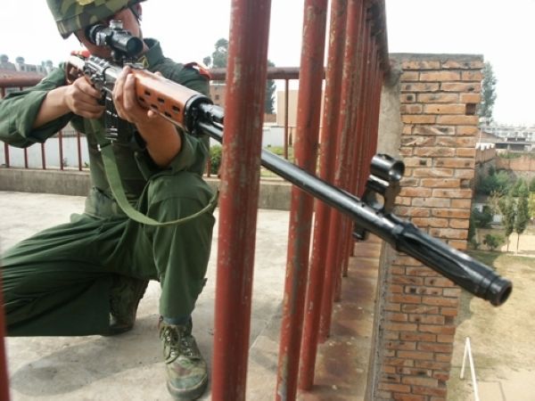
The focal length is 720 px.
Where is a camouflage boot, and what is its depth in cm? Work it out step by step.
Position in the image: (125, 303)
Endpoints: (115, 334), (132, 277)
Size in the image = √((132 - 115)² + (334 - 277)²) = 59 px
Physical size ≈ 18.0 cm
Distance = focal length · physical size / size in the image = 720 · 18.0 / 59 = 219.7 cm
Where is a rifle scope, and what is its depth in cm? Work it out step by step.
Position in the image: (115, 39)
Endpoints: (86, 28), (142, 50)
Size in the image = √((142 - 86)² + (50 - 28)²) = 60 px
Physical size ≈ 14.9 cm
Distance = focal length · physical size / size in the image = 720 · 14.9 / 60 = 178.8 cm
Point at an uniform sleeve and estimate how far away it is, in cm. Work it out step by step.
Position in the image: (190, 142)
Endpoints: (186, 66), (192, 171)
Size in the image = √((192 - 186)² + (171 - 66)²) = 105 px
Physical size ≈ 29.5 cm
Distance = focal length · physical size / size in the image = 720 · 29.5 / 105 = 202.3 cm
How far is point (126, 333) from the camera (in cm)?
220.1
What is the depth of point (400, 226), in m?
1.208
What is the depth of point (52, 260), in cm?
206.4
